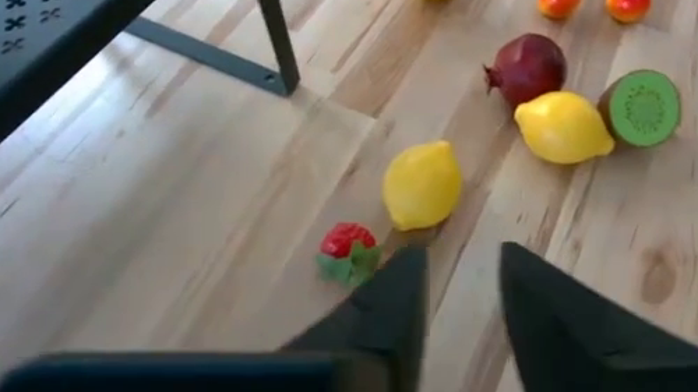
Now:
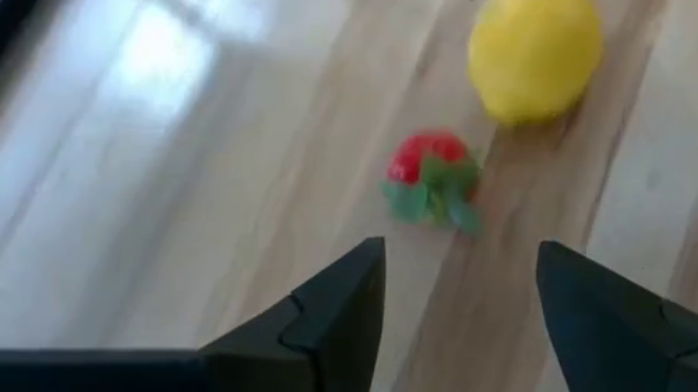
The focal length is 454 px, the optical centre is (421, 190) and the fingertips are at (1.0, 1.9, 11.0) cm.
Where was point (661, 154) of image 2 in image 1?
[486, 257]
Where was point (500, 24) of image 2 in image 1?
[406, 168]
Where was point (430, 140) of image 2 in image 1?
[355, 232]
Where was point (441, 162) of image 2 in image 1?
[362, 247]
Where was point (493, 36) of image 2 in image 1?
[401, 173]
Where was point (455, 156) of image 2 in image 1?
[370, 244]
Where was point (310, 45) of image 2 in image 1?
[265, 142]
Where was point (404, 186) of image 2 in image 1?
[332, 258]
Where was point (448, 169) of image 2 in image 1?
[365, 252]
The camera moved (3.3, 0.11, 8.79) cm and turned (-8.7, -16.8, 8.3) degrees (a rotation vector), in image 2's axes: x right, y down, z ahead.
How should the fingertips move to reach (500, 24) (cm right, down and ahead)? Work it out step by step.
Match in image 1: (406, 168)
Lens distortion: small
Corrected for the turn = (406, 168) rotated by (8.7, 16.8, -8.3) degrees = (534, 88)
Parallax in y = 88 - 24 = 64 px
Pixels from centre = 88 - 190 = -102 px
Depth = (focal length × move down - pixels from centre × move ahead) / parallax = (454 × 0.11 - (-102) × 8.79) / 64 = (49.94 - (-896.58)) / 64 = 946.52 / 64 = 14.8 cm
Right of the camera = (x - centre x) × depth / focal length = (500 - 421) × 14.8 / 454 = 2.6 cm
Down from the camera = (y - centre y) × depth / focal length = (24 - 190) × 14.8 / 454 = -5.4 cm
From the fingertips = (right, down, depth) - fingertips = (2.6, -5.4, 14.8) - (1.0, 1.9, 11.0) = (1.6, -7.3, 3.8) cm
Between the fingers? no
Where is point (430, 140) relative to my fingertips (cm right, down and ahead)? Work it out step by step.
Match in image 1: (355, 232)
Lens distortion: small
Corrected for the turn = (355, 232) rotated by (8.7, 16.8, -8.3) degrees = (491, 162)
Parallax in x = 491 - 430 = 61 px
Pixels from centre = 491 - 421 = 70 px
Depth = (focal length × move right - pixels from centre × move ahead) / parallax = (454 × 3.3 - 70 × 8.79) / 61 = (1498.2 - 615.3) / 61 = 882.9 / 61 = 14.5 cm
Right of the camera = (x - centre x) × depth / focal length = (430 - 421) × 14.5 / 454 = 0.3 cm
Down from the camera = (y - centre y) × depth / focal length = (140 - 190) × 14.5 / 454 = -1.6 cm
From the fingertips = (right, down, depth) - fingertips = (0.3, -1.6, 14.5) - (1.0, 1.9, 11.0) = (-0.7, -3.5, 3.5) cm
Between the fingers? no
